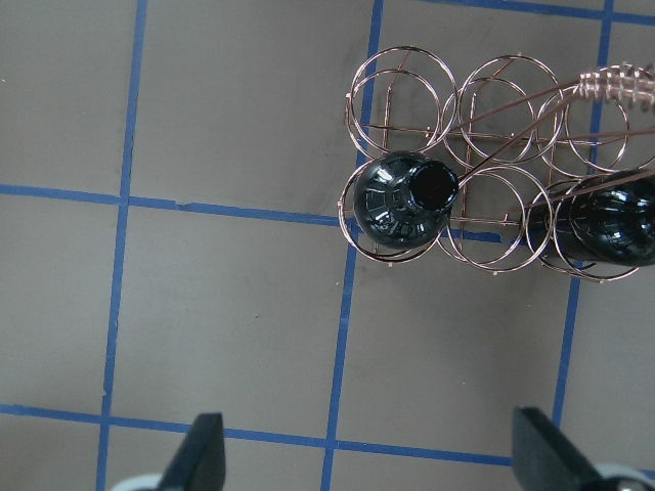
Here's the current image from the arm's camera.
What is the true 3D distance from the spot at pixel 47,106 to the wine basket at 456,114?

My estimate is 16.5 inches.

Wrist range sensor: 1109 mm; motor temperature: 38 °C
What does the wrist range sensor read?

The wrist range sensor reads 1109 mm.

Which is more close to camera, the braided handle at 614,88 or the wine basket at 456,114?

Closer: the braided handle

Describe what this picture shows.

A copper-coloured wire rack with ring-shaped slots holds dark bottles on a grey surface marked with a grid of blue lines, with blurry gripper fingers at the bottom edge.

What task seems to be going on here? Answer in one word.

Racking

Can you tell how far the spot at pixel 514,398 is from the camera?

19.9 inches, roughly.

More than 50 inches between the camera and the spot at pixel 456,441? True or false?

false

